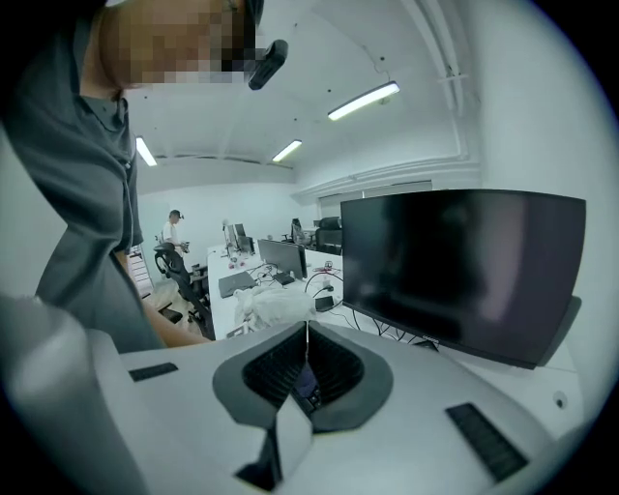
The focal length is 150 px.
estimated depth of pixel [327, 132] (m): 3.05
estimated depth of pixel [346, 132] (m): 3.01
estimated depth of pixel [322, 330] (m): 0.09
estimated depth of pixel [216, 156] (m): 3.27
